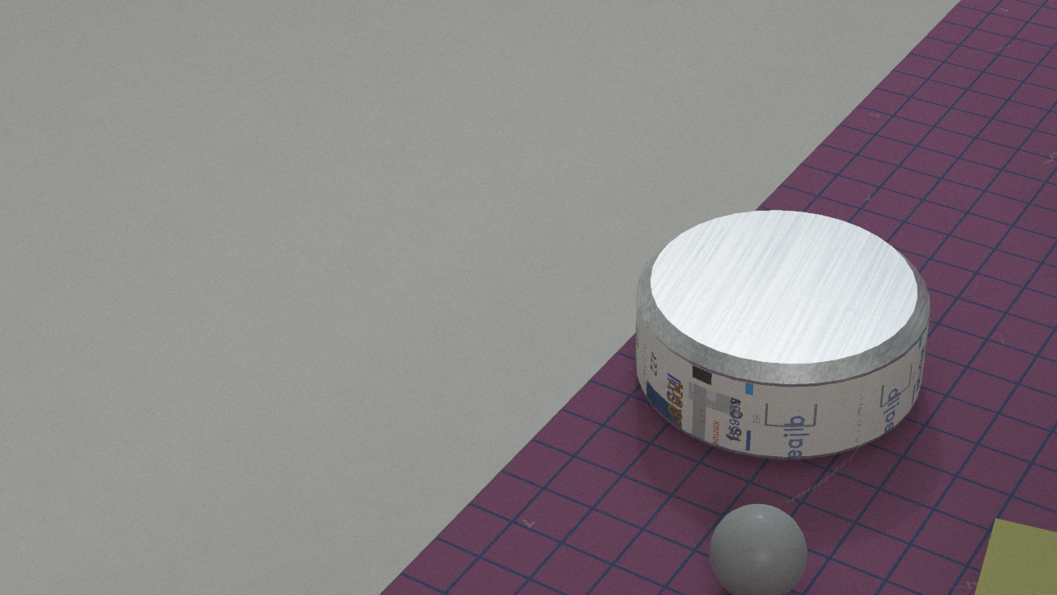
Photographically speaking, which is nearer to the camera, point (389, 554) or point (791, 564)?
point (791, 564)

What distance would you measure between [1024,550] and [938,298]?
0.117 meters

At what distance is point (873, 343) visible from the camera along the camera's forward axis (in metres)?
0.495

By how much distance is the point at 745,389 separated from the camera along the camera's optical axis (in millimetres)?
492

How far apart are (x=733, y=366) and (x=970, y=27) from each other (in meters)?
0.288

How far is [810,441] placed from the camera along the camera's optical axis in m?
0.500

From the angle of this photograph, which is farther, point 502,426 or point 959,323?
point 502,426

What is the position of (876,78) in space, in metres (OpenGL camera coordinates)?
(0.393, 0.247, -2.018)

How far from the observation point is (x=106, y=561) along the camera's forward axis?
1421 mm

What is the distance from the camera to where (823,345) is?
0.495 m

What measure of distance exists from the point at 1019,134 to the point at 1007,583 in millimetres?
236

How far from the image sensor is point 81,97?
203.9 cm

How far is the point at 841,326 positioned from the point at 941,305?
0.079 meters

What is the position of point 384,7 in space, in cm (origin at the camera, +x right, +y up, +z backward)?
(-17.7, 35.6, -219.9)

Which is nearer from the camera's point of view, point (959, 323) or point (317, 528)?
point (959, 323)

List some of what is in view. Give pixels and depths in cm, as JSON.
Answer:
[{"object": "can", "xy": [781, 335], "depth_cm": 49.9}]

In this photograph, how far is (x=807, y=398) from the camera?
0.491 m

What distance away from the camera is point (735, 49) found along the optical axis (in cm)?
208.5
